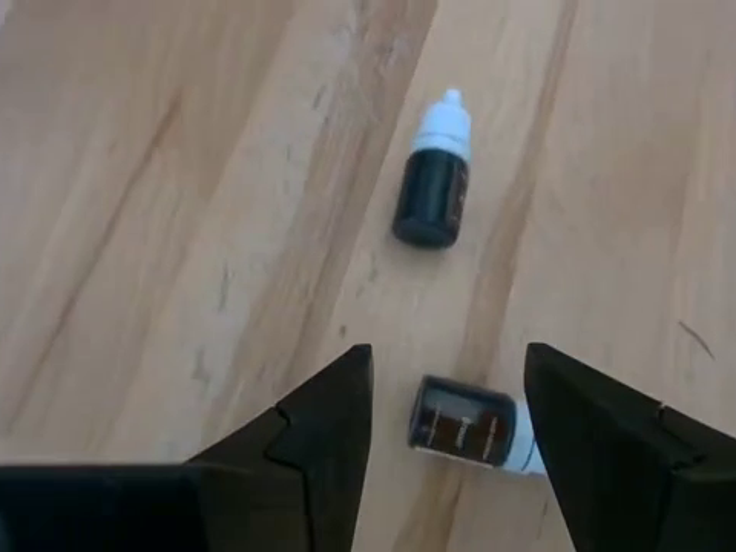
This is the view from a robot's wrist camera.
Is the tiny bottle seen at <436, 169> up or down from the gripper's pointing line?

up

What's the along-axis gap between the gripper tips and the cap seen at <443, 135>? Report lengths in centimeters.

5.5

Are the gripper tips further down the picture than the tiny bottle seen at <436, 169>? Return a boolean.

True

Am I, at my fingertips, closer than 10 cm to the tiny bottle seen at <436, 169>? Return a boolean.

True

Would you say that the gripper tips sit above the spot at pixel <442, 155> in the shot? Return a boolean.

False

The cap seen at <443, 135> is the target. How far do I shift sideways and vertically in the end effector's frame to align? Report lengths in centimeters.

0.2 to the right, 4.4 up

